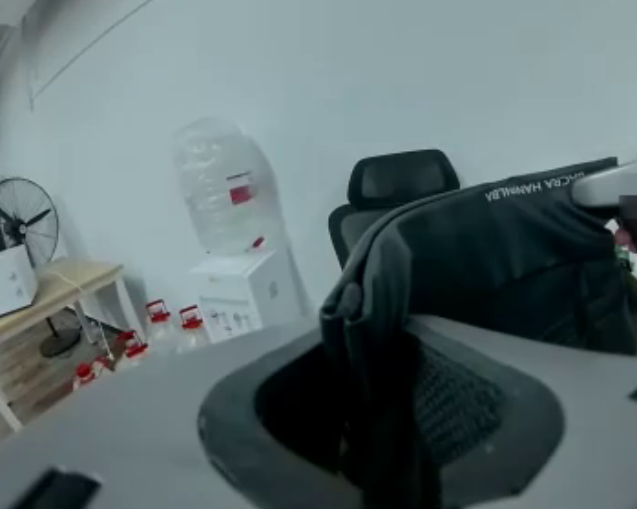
The surface at (285, 230) sits 119.3cm from the camera.
The Euclidean distance from the surface at (185, 249) to the surface at (396, 108) measures 128.3cm.
The camera sees the surface at (459, 55) at a depth of 66.3cm.
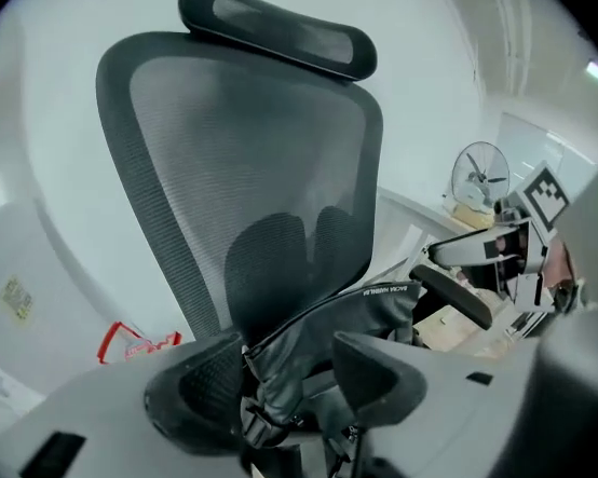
The surface at (250, 182) sits 22.7cm from the camera.
The Euclidean distance from the surface at (342, 312) to the surface at (165, 118) measures 32.9cm.
The camera sees the surface at (222, 188) at a depth of 20.6cm.
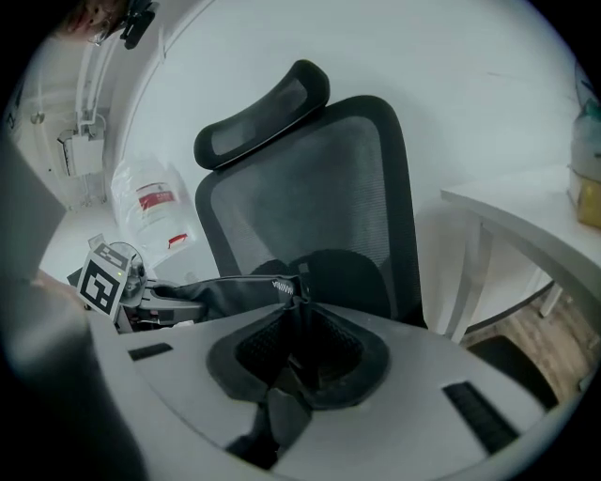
The surface at (380, 269) sits 23.1cm from the camera.
The Euclidean distance from the surface at (380, 269) to the surface at (245, 258) measures 31.0cm.
The camera sees the surface at (328, 284) at a depth of 26.9cm.
